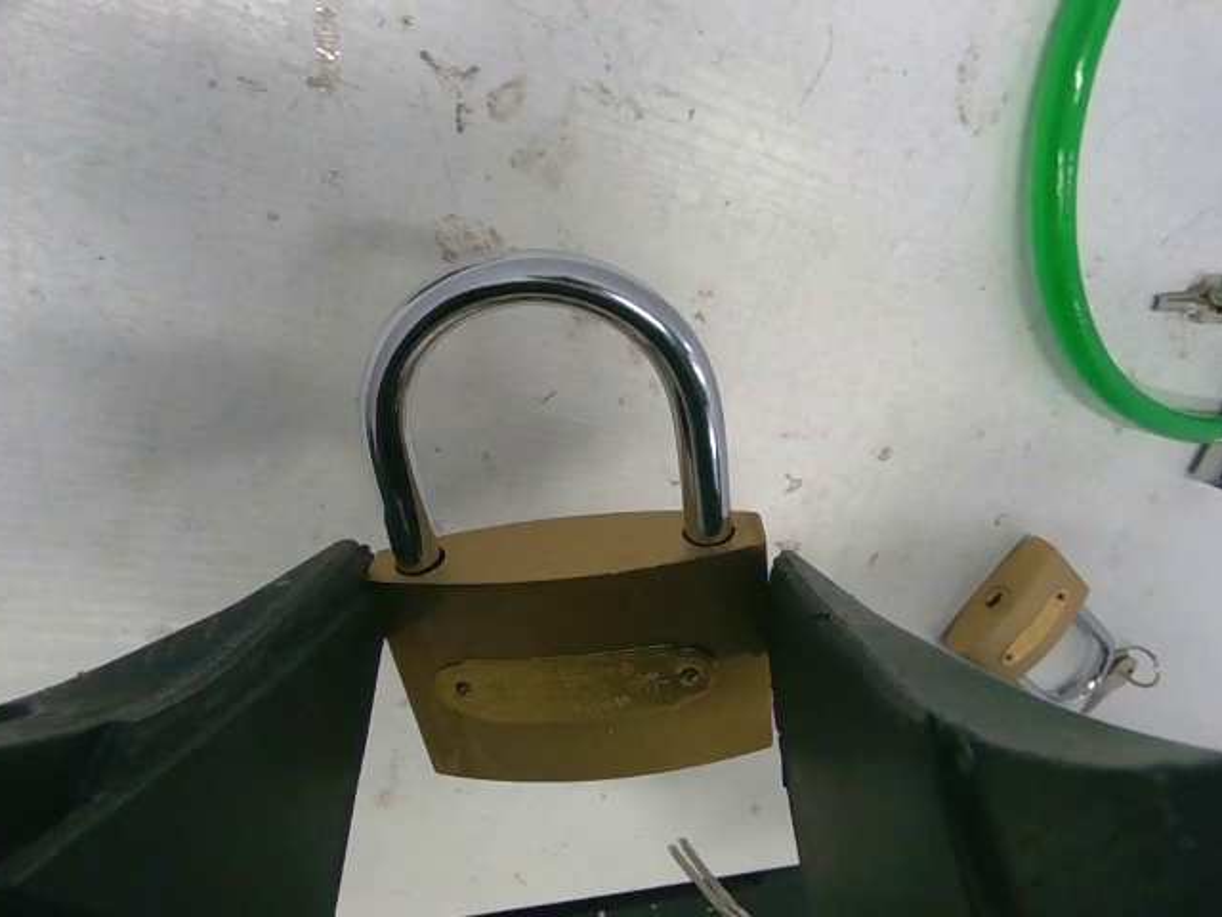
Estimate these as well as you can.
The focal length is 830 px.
(1) Considering the gripper fingers open to 4 cm, is the brass padlock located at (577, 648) too wide to fit between them?
Solution: yep
(2) The direction from the steel shackle to the brass padlock in the image: down or up?
Solution: down
